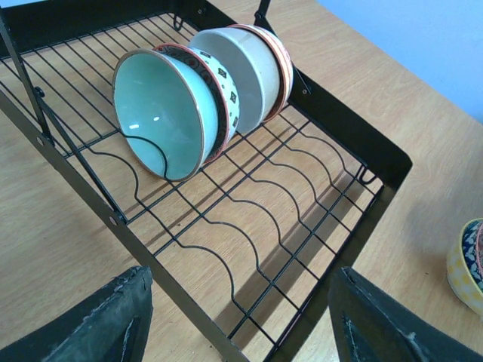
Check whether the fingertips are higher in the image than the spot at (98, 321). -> yes
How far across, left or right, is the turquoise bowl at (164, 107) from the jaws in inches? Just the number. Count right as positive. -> -3.2
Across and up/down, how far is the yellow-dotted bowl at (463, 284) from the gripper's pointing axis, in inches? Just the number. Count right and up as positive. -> +8.9, -6.2
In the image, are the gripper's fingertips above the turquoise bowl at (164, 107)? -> no
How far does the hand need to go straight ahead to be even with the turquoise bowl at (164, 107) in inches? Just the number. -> 9.2
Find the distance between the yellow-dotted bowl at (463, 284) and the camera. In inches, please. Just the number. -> 11.8
